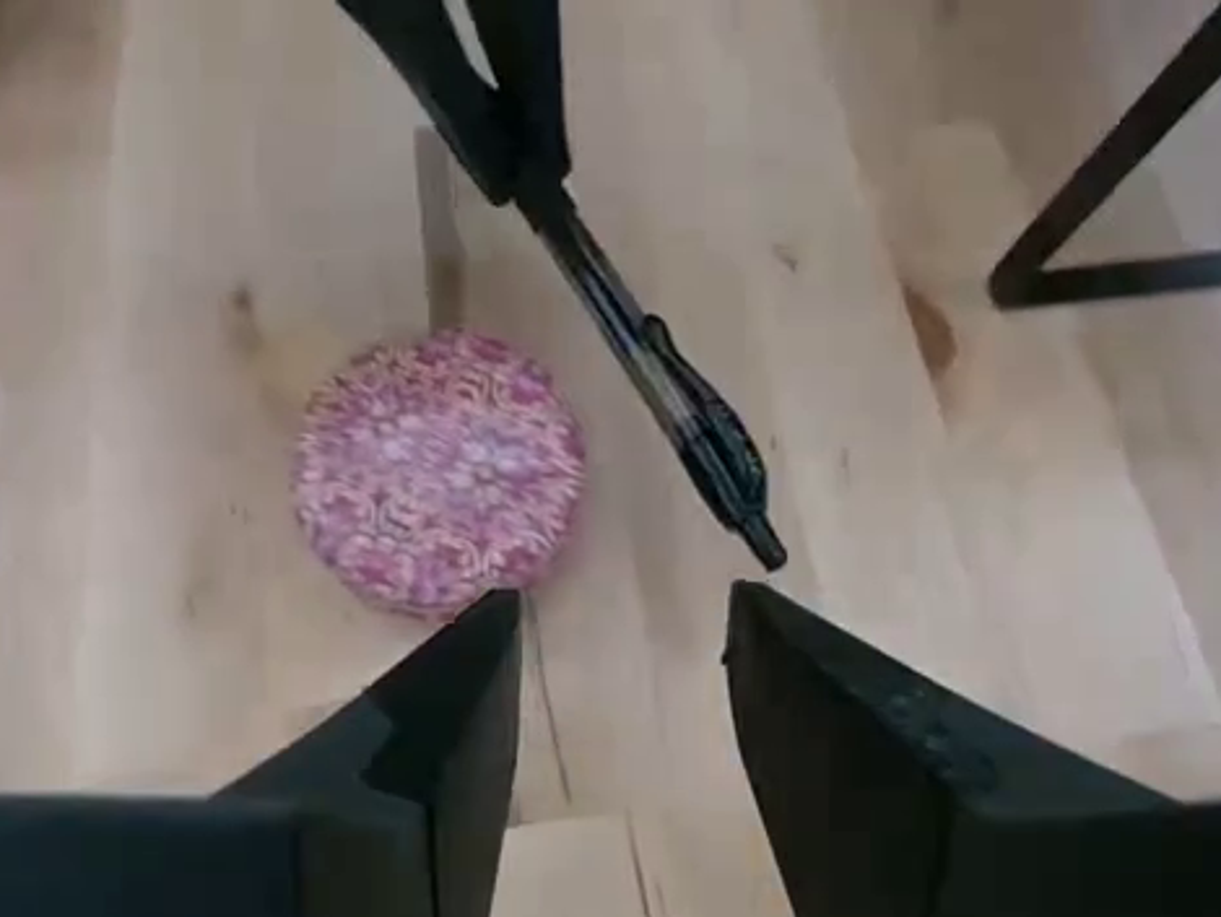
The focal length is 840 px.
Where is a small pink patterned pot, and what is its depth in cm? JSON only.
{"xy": [442, 440], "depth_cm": 17.4}
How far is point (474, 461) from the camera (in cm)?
17.3
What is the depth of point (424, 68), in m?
0.17
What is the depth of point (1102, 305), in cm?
23.3
